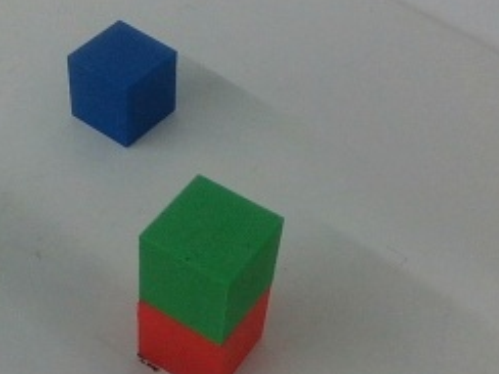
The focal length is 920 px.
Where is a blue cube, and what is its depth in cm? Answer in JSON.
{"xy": [123, 64], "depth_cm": 58.2}
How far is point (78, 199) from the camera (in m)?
0.580
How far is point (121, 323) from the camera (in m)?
0.520
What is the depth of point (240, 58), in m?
0.676
